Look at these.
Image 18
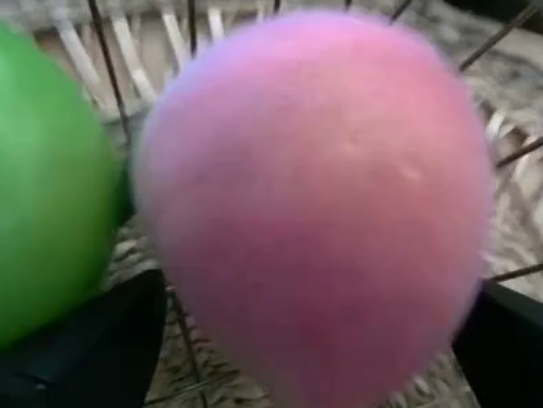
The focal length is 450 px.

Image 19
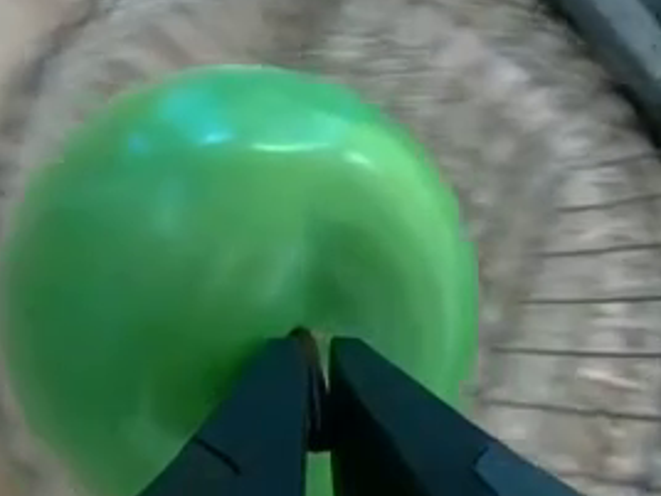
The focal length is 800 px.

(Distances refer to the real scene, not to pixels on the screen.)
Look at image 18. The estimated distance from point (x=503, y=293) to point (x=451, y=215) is 3 cm.
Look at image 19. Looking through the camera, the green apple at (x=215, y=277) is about 11 cm away.
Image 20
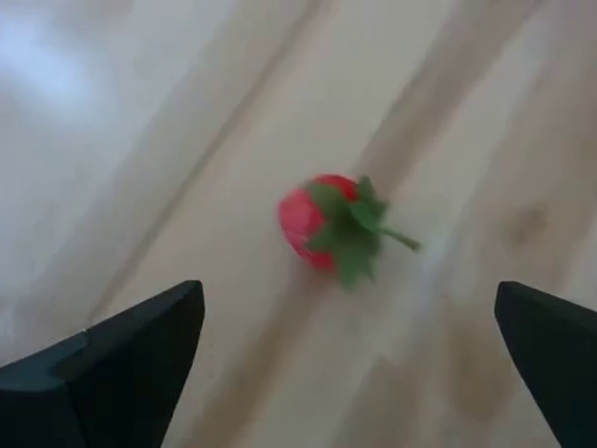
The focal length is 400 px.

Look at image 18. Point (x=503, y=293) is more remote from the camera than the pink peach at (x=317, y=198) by 3 cm.
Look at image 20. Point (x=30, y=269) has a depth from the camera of 16 cm.
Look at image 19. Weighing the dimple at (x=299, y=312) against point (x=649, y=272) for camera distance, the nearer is the dimple at (x=299, y=312).
